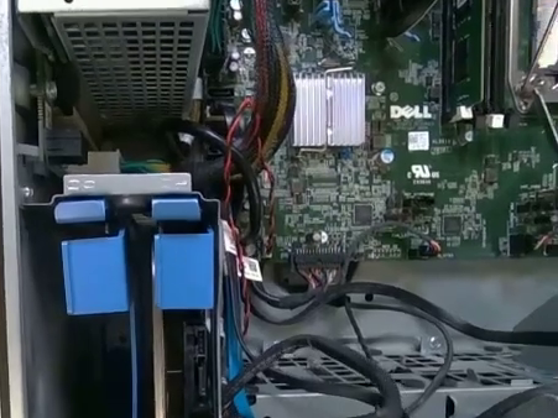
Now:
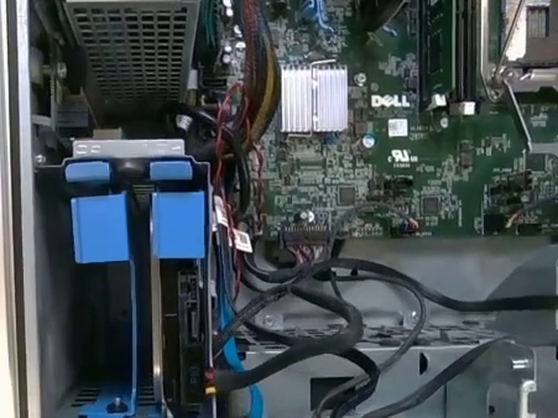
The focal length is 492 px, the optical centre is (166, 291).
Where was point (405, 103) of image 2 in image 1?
[426, 114]
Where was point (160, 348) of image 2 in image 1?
[163, 405]
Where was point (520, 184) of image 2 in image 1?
[550, 203]
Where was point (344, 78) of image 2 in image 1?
[361, 88]
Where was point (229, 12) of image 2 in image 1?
[237, 16]
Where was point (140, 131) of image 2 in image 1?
[139, 150]
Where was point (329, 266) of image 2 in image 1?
[344, 292]
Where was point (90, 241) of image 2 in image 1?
[84, 291]
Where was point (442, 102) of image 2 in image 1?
[468, 114]
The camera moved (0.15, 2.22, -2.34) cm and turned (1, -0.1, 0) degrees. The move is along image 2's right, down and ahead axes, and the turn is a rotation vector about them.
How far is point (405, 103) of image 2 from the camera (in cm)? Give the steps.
In image 1: (426, 114)
Lens distortion: small
Without the rotation = (426, 114) rotated by (-1, 0.1, 0) degrees = (426, 123)
Disparity in x = 426 - 405 = 21 px
Pixels from centre = 426 - 166 = 260 px
Depth = (focal length · move right - pixels from centre · move ahead) / disparity = (492 · 0.15 - 260 · (-2.34)) / 21 = (73.8 - (-608.4)) / 21 = 682.2 / 21 = 32.5 cm
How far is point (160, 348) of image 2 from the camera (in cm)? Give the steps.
In image 1: (163, 405)
Lens distortion: small
Without the rotation = (163, 405) rotated by (-1, 0.1, 0) degrees = (164, 414)
Disparity in y = 414 - 348 = 66 px
Pixels from centre = 414 - 291 = 123 px
Depth = (focal length · move down - pixels from centre · move ahead) / disparity = (492 · 2.22 - 123 · (-2.34)) / 66 = (1092.24 - (-287.82)) / 66 = 1380.06 / 66 = 20.9 cm
